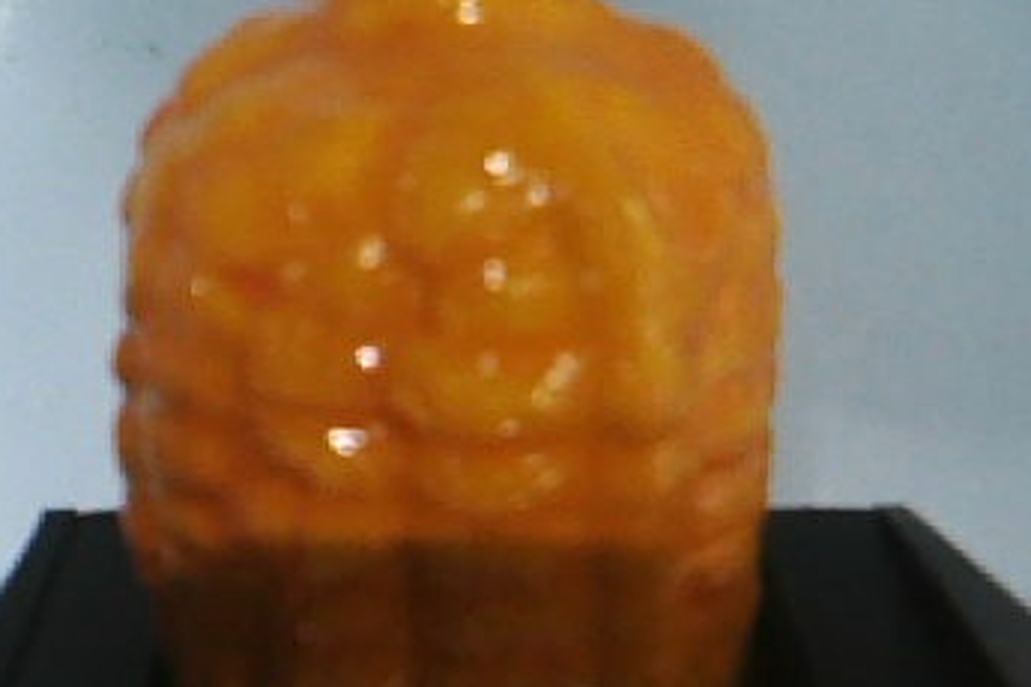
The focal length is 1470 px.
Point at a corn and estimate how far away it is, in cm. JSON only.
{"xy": [449, 344], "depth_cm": 8.4}
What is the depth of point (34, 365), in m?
0.18
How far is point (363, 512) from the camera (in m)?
0.09
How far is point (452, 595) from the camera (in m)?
0.09
